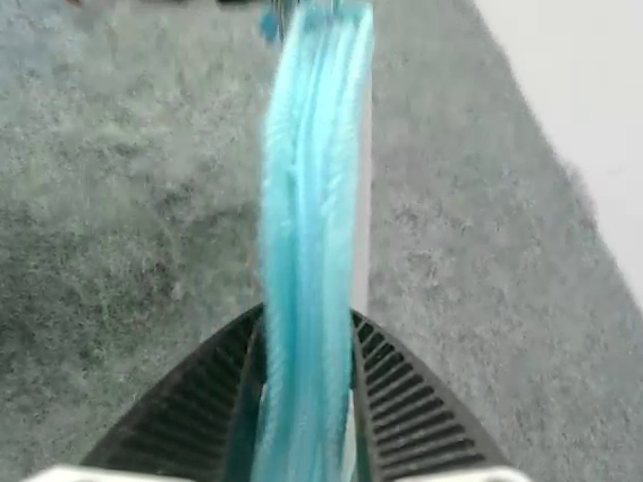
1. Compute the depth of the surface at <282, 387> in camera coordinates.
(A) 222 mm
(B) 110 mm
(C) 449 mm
(B)
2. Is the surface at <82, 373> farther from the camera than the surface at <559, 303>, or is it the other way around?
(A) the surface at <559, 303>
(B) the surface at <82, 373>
(A)
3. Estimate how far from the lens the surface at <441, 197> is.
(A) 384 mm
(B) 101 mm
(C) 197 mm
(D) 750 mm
(A)
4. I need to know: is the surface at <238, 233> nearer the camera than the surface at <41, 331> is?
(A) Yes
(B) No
(B)
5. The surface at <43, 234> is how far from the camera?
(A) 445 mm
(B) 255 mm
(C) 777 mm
(B)
